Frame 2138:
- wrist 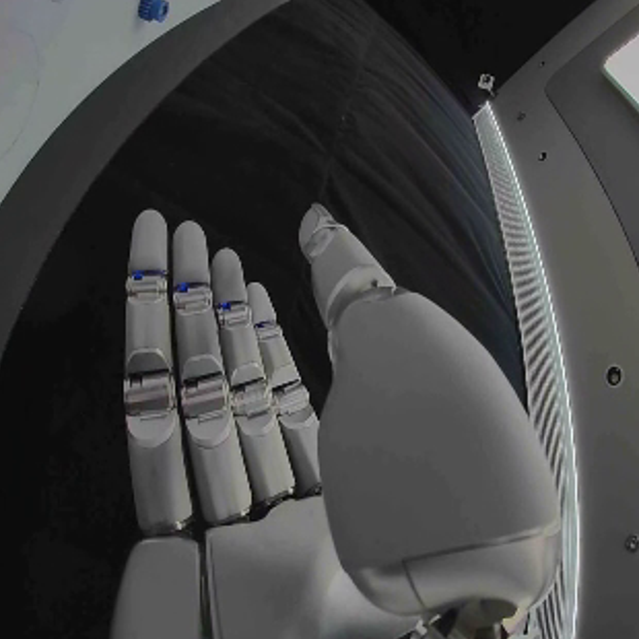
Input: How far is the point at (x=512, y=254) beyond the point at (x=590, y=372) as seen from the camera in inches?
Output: 28.3 inches
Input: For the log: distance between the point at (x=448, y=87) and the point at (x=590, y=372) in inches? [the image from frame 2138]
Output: 98.4 inches
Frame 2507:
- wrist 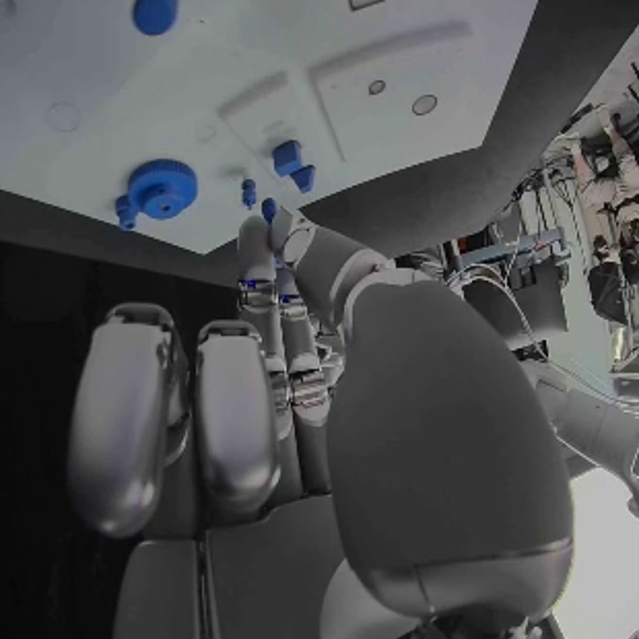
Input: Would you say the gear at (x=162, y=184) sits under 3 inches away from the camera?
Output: no
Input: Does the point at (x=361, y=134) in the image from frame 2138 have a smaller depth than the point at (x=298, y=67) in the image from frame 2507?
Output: no
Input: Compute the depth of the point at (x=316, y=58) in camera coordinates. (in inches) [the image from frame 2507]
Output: 5.9 inches
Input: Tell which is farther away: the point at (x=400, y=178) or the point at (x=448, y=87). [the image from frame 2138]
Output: the point at (x=448, y=87)
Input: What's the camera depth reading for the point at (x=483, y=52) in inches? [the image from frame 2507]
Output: 5.8 inches
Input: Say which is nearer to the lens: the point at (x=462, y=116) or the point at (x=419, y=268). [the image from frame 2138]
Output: the point at (x=419, y=268)
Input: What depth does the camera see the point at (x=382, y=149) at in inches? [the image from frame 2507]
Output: 10.0 inches
